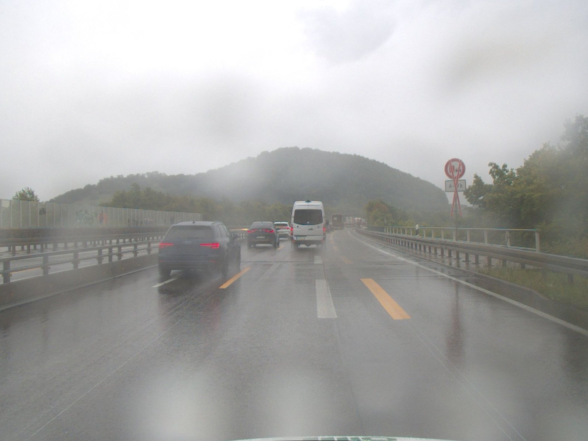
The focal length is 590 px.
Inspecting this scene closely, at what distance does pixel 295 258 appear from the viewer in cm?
3190

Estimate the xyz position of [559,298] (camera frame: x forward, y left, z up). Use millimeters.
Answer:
(10567, -4809, -1354)

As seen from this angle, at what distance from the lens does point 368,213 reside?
21862mm

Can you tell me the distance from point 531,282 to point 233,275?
7763mm

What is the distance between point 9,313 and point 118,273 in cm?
563

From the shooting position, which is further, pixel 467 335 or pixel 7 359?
pixel 467 335

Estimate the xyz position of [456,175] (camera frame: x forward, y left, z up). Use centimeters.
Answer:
(2128, -588, 157)

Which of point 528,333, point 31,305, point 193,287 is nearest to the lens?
point 31,305

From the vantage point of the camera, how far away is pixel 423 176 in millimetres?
21564

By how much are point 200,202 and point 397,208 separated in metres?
9.14

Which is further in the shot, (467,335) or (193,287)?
(467,335)

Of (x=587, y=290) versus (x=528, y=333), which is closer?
(x=587, y=290)

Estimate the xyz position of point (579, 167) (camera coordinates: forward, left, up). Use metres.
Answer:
(28.33, -13.90, 2.47)

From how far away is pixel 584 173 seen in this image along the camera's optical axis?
91.8ft

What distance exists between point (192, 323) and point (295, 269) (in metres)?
17.6

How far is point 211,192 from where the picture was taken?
14.8m

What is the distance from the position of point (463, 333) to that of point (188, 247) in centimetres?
1141

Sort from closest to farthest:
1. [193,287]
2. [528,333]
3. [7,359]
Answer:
[7,359], [193,287], [528,333]

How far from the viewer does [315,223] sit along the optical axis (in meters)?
32.1

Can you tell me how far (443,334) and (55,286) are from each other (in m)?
14.0

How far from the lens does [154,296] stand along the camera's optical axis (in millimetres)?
14556

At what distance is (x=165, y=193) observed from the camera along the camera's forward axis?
14.7 m

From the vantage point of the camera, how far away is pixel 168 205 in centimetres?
1466
